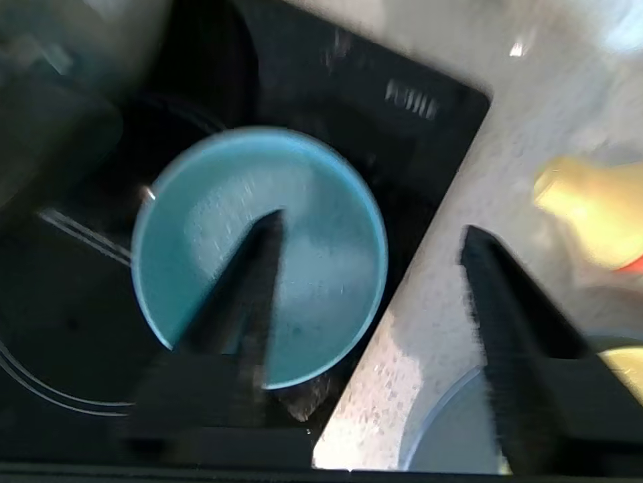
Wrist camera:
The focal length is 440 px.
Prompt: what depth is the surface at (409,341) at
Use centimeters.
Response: It's roughly 24.0 cm from the lens.

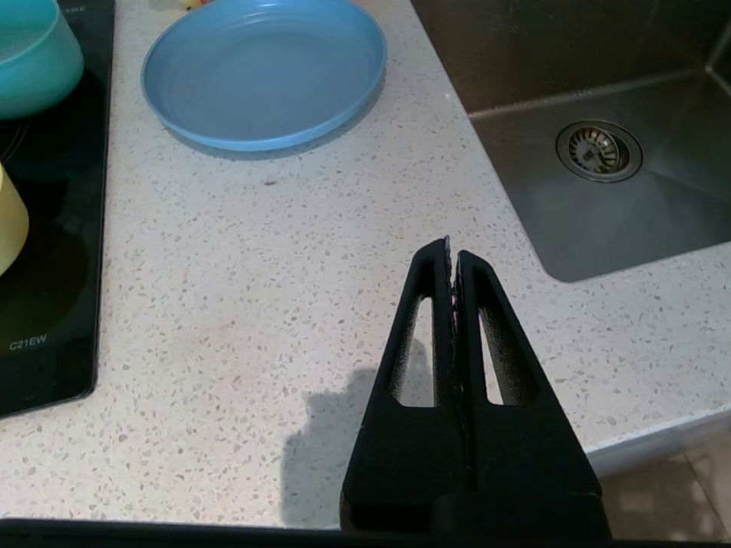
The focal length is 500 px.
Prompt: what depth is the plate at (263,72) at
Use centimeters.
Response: It's roughly 44.4 cm from the lens.

